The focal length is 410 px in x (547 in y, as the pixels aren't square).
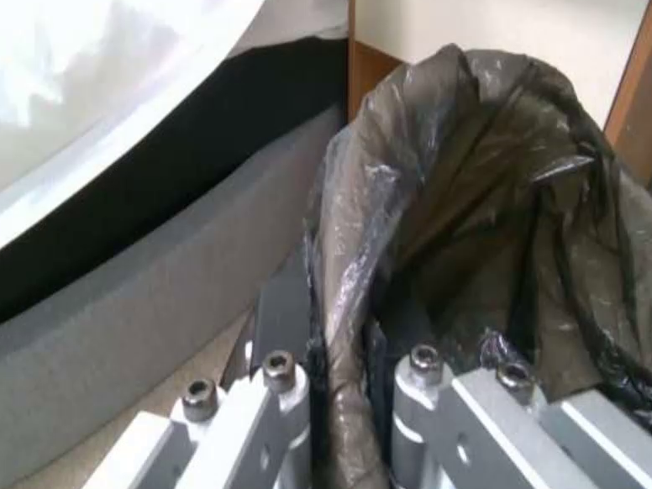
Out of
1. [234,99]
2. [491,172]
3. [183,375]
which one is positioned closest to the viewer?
[491,172]

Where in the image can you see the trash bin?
[496, 227]

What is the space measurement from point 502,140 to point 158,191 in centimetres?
44.4

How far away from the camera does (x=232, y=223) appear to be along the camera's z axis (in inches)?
24.31

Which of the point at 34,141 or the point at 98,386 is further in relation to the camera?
the point at 98,386

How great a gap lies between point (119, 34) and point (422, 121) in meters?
0.338

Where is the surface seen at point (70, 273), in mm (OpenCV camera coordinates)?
(-299, 25, 459)

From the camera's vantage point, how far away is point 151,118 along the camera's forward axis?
40.4 cm

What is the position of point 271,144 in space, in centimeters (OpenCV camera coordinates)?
(-8.7, -11.9, 65.1)

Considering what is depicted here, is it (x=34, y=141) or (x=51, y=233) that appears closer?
(x=34, y=141)

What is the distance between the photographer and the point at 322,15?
0.596m

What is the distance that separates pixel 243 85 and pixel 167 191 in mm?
146

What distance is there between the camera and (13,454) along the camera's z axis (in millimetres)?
484

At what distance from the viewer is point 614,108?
1.369 feet

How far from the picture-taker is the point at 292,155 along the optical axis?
67.7cm

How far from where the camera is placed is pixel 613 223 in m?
0.188

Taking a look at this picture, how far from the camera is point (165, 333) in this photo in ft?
1.924

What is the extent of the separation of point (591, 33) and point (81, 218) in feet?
1.759
